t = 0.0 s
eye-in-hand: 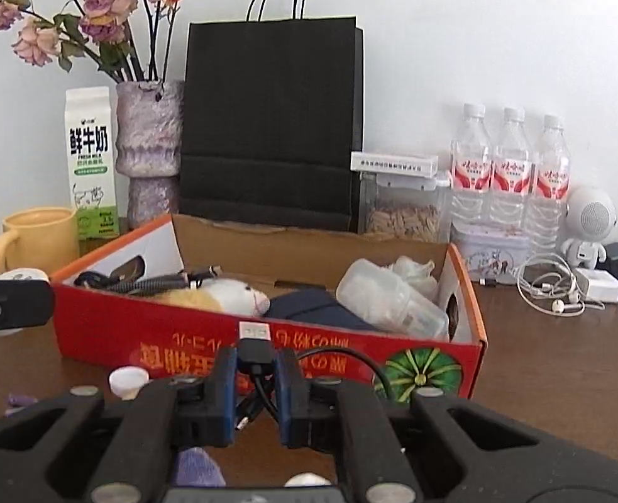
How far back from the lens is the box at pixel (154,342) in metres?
~0.323 m
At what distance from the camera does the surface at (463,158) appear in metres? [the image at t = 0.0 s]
~0.641 m
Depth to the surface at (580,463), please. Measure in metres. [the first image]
~0.059 m
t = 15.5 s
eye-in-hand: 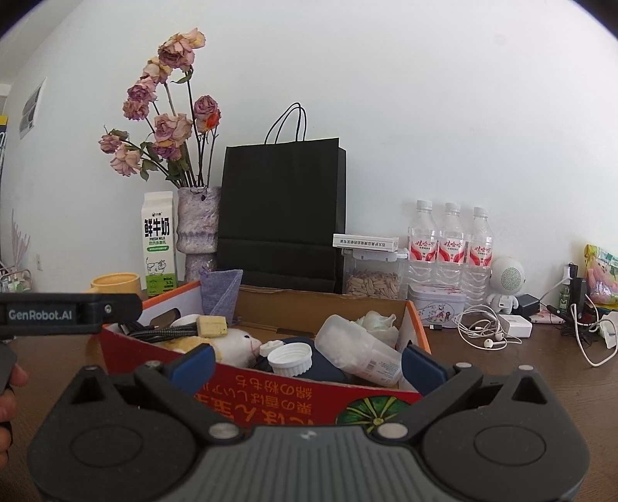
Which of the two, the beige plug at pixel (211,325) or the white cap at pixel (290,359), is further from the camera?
the beige plug
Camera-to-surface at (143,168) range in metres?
~0.534 m
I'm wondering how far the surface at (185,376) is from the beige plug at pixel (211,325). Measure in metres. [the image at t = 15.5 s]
~0.199 m
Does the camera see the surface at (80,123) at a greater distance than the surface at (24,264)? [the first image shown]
yes
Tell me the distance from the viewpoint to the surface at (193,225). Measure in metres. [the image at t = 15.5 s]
~0.580 m
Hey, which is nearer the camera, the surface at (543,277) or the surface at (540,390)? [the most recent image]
the surface at (540,390)
